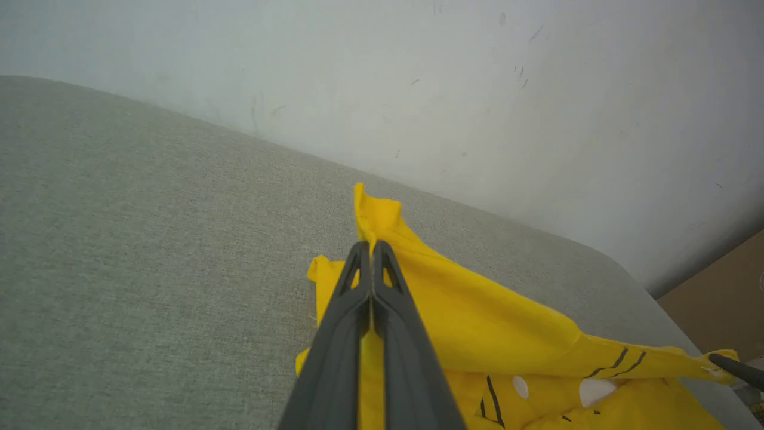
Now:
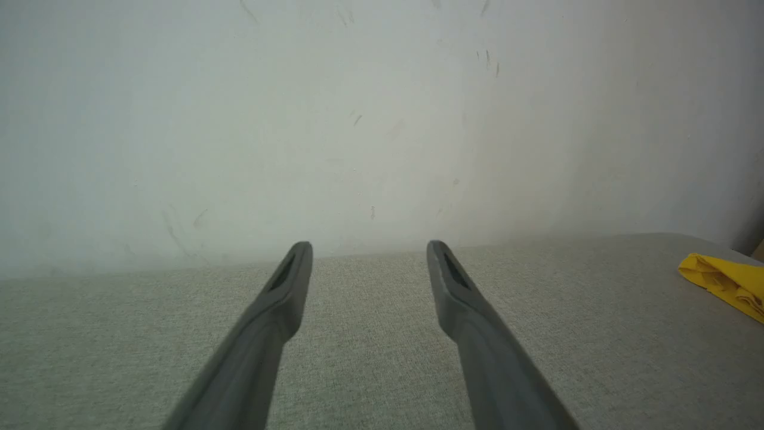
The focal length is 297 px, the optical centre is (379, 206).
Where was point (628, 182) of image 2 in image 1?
[585, 204]
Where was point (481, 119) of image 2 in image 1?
[499, 115]
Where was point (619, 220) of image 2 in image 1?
[567, 230]
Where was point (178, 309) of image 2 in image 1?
[276, 160]
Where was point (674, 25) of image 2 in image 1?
[665, 101]
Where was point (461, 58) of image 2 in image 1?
[503, 66]
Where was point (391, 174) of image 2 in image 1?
[421, 130]
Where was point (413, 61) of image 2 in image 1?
[470, 56]
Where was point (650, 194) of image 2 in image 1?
[598, 221]
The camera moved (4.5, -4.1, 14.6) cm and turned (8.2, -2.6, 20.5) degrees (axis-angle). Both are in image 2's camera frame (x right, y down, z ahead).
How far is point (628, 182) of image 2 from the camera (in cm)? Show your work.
Match in image 1: (585, 204)
Lens distortion: too large to triangulate
Depth ≈ 53.1 cm
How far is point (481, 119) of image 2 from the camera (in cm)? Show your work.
Match in image 1: (499, 115)
Lens distortion: small
Corrected for the turn = (499, 115) rotated by (-8.2, 2.6, -20.5) degrees = (478, 121)
Disparity in x = 478 - 481 = -3 px, too small to triangulate
Depth ≈ 40.3 cm
